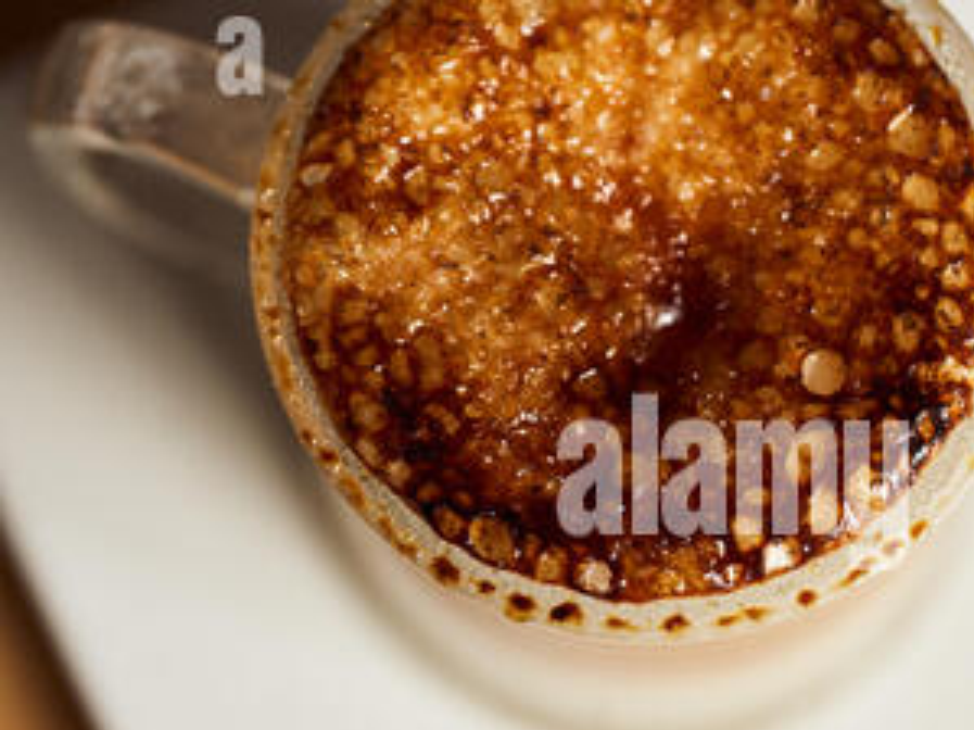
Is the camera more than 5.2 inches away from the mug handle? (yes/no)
yes
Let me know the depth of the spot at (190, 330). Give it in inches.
I'd say 10.7 inches.
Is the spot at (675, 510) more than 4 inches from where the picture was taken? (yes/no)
yes
